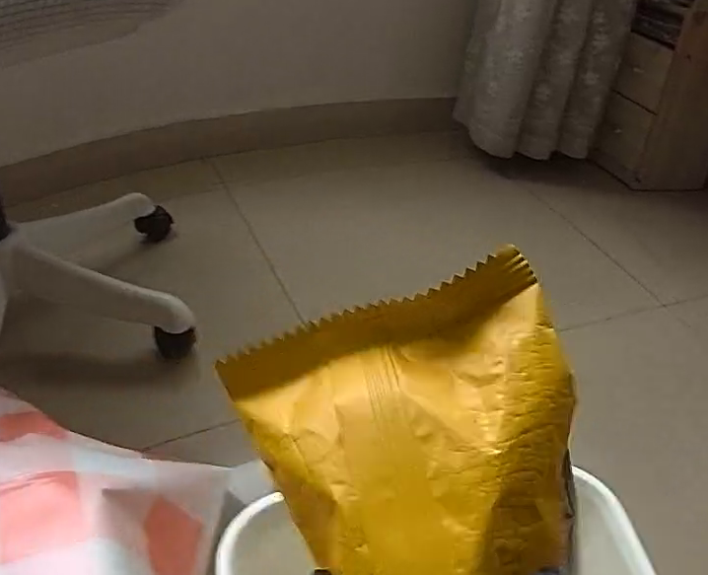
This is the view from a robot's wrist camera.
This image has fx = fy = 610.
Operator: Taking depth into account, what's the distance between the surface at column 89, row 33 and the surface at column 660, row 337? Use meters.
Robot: 0.880
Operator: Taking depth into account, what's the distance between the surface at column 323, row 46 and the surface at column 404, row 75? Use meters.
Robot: 0.215
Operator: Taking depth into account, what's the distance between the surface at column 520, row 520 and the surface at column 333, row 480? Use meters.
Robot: 0.036
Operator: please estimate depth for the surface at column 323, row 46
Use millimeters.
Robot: 1278
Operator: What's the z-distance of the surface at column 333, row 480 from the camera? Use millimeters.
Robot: 112
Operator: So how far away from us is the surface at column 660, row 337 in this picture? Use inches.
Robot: 34.8
